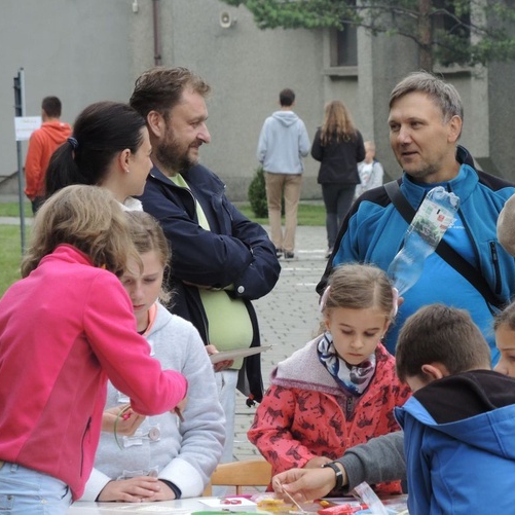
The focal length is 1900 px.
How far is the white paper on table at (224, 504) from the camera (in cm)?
572.4
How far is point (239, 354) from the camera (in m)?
6.237
